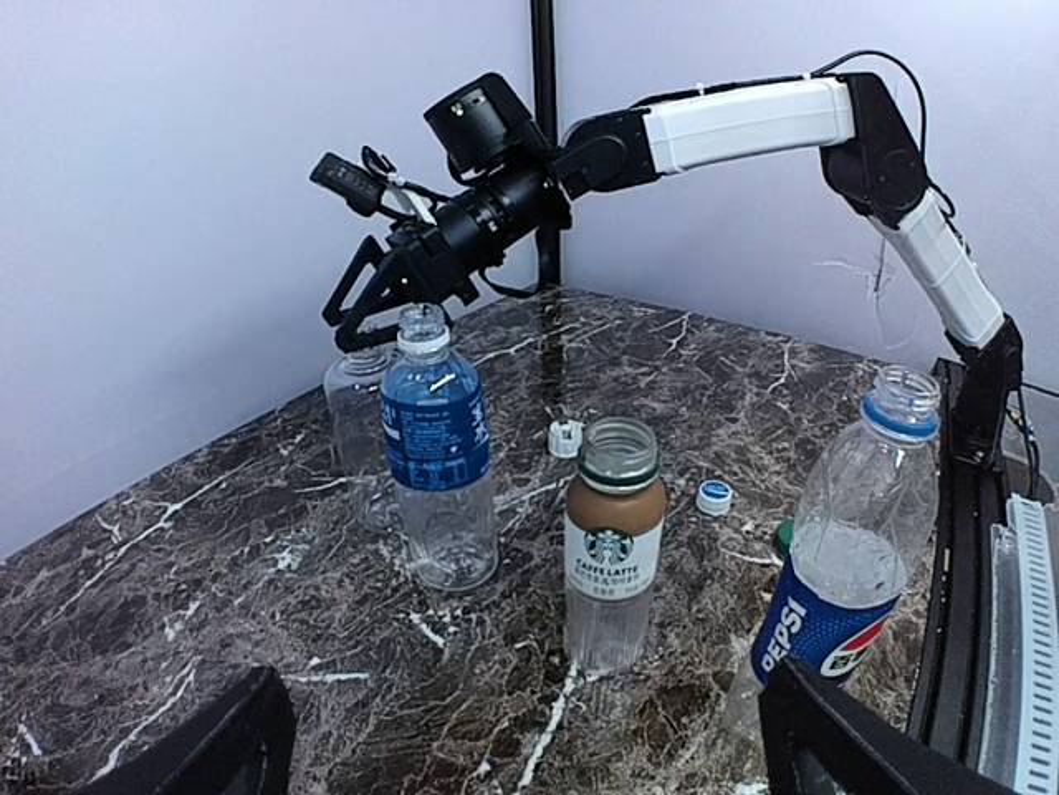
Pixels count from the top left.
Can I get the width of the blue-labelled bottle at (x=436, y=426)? 0.06 m
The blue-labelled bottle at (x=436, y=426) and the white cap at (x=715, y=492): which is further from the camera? the white cap
